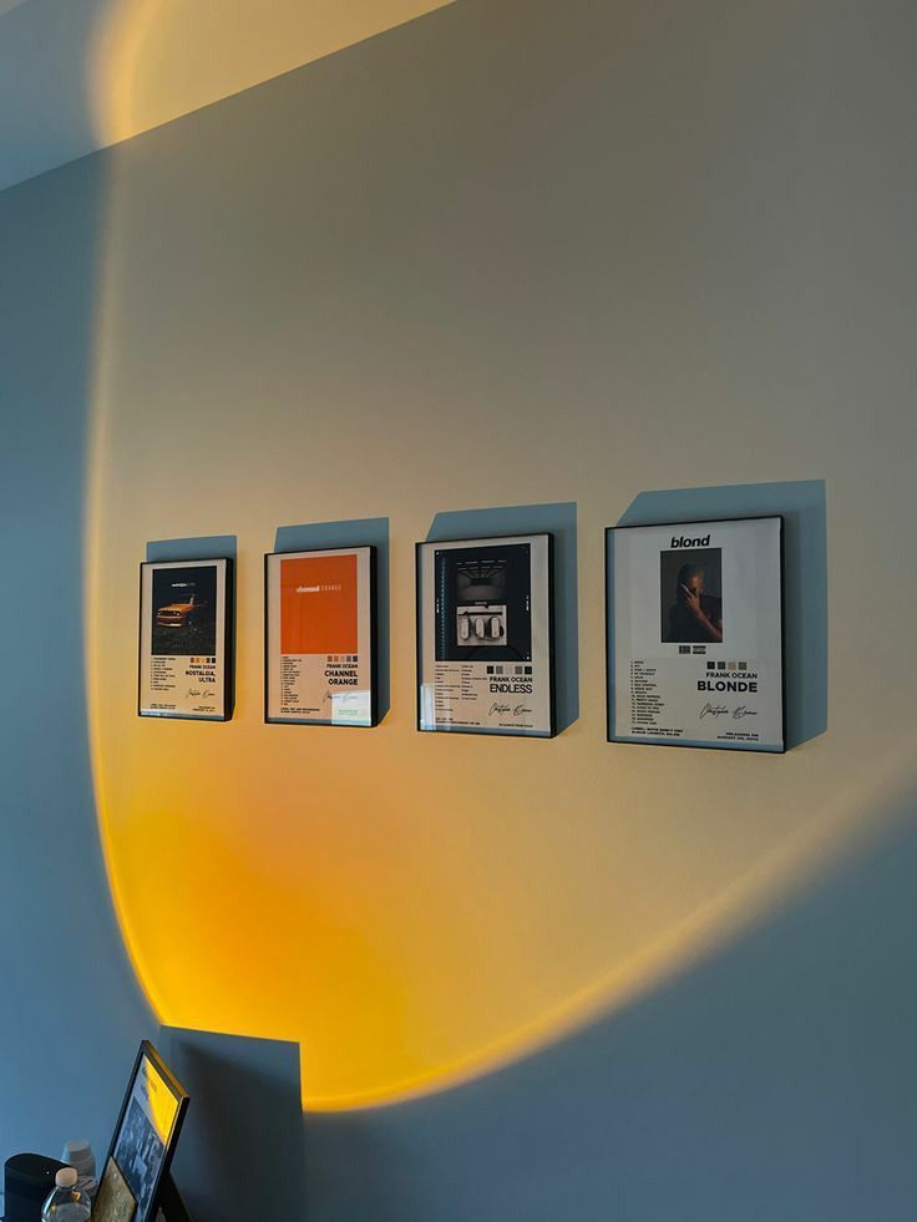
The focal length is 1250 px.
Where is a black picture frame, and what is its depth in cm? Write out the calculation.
Pixel: (609, 640)
Opposite edges: (687, 748), (694, 518)
Apparent size = sqrt((694 - 687)^2 + (748 - 518)^2) = 230 px
Real size: about 30.0 cm
Depth = focal length * real size / apparent size = 1250 * 30.0 / 230 = 163.0 cm
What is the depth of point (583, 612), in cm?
167.2
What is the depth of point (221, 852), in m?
1.989
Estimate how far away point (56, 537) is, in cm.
223.1
